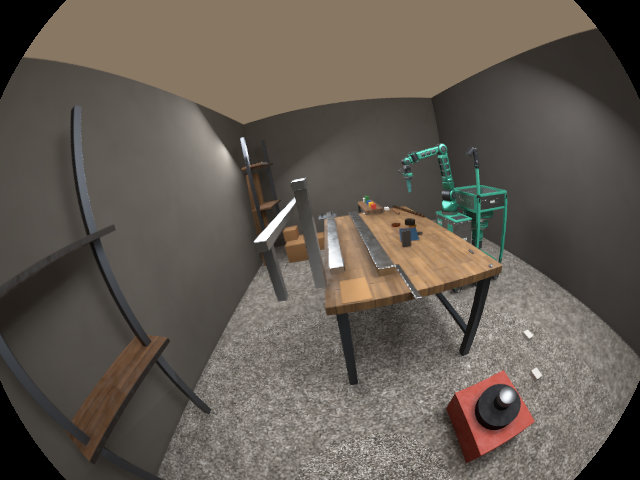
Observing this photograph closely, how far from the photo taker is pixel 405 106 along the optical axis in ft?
10.84

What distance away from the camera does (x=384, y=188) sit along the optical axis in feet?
12.73

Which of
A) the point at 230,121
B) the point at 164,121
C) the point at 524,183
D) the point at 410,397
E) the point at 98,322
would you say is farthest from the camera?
the point at 230,121

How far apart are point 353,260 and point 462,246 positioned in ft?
2.44

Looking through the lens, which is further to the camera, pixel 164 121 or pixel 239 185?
pixel 239 185

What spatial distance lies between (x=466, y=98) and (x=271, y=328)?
4191mm

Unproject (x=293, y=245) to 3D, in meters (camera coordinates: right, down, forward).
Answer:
(-0.419, 0.087, 3.316)

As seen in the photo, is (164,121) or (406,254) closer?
(406,254)

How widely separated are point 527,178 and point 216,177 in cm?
391.9

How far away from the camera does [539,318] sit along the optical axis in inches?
41.54

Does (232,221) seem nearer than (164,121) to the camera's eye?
No

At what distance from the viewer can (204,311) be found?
68.79 inches

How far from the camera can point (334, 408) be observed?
41.58 inches

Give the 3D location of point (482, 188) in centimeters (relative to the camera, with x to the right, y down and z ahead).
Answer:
(184.2, -58.4, 184.2)

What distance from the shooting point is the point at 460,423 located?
0.63m

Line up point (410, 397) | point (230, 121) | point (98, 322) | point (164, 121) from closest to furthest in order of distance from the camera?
point (98, 322) < point (410, 397) < point (164, 121) < point (230, 121)

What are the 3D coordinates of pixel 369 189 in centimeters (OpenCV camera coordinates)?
(95.2, -97.1, 389.7)

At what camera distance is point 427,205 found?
3.96 metres

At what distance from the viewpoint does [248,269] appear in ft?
9.80

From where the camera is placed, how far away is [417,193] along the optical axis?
3.89 meters

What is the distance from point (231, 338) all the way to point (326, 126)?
366.5 centimetres

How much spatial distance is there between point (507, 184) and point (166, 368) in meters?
3.94

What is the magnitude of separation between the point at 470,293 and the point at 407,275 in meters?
1.36
